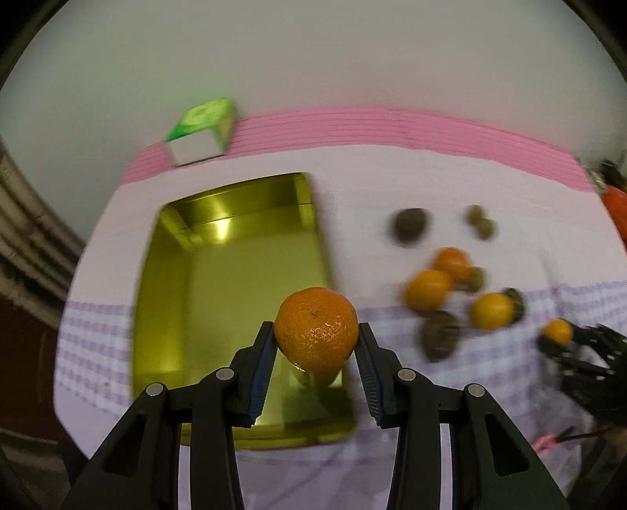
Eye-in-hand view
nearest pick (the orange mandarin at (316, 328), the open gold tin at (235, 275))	The orange mandarin.
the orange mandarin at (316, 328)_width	4.0 cm.
